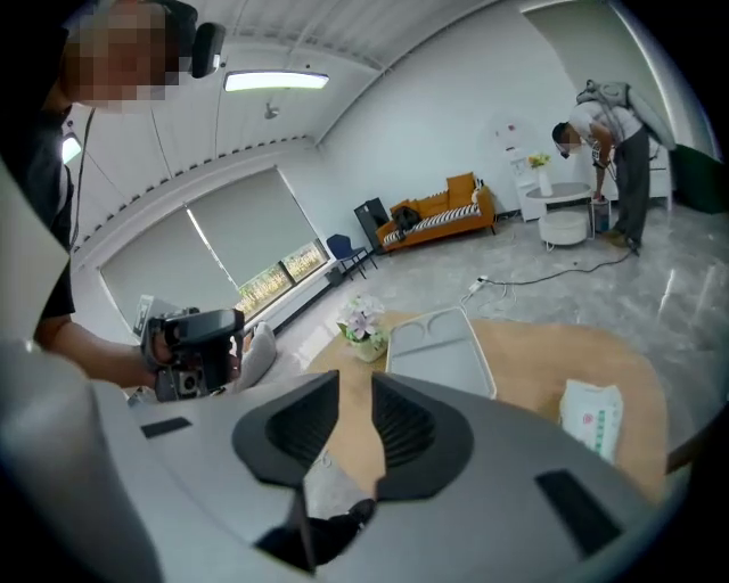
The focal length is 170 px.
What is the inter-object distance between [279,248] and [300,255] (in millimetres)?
451

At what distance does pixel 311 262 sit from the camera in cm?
341.8

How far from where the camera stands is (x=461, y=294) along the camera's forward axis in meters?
1.274

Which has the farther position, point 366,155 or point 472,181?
point 366,155

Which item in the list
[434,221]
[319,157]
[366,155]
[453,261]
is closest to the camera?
[453,261]

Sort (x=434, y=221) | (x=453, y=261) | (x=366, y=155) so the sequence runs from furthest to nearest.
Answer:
(x=366, y=155) → (x=434, y=221) → (x=453, y=261)

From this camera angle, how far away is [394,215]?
2531mm

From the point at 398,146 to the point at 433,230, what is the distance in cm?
155.3

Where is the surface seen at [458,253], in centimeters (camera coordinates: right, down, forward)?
(119.1, -44.7, 184.4)

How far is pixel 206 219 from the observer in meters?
2.091

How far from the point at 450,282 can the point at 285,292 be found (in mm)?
2700

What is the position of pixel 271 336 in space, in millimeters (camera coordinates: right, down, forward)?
(-1129, 597, 2086)

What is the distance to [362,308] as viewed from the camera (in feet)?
1.634

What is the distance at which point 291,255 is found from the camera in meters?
3.116

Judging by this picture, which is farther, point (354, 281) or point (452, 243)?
point (354, 281)

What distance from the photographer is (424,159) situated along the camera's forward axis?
2168mm

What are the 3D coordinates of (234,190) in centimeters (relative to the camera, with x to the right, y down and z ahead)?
(-209.7, -170.5, 230.3)

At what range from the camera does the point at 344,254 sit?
294.8cm

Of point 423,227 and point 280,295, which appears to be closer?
point 423,227

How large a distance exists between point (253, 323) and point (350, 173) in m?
3.370

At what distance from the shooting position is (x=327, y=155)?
3.103 metres

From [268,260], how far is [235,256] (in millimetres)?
555

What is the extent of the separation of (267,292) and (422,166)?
10.934 ft
